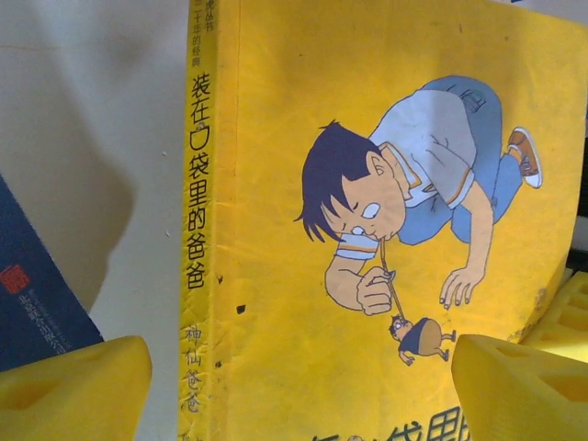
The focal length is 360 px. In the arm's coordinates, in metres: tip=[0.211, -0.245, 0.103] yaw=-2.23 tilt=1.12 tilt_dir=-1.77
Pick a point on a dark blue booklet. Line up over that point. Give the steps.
Dark blue booklet: pixel (32, 302)
Spot straight below the gripper: (278, 349)
Offset right in the image ≈ -0.028 m
Offset up in the image ≈ 0.011 m
Image right, in the arm's axes = (cos(yaw), sin(yaw)) = (cos(-2.23), sin(-2.23)) = (-0.612, -0.790)
Image up, in the arm's axes = (-sin(yaw), cos(yaw)) = (0.790, -0.612)
Move = offset right * image right + offset up * image up = -0.028 * (-0.612, -0.790) + 0.011 * (0.790, -0.612) = (0.026, 0.015) m
Goal = tip + move = (0.211, -0.245) + (0.026, 0.015) = (0.237, -0.230) m
Length of the move = sqrt(0.026^2 + 0.015^2) = 0.030 m
Lined up before moving (within 0.02 m)? 0.030 >= 0.02, so no
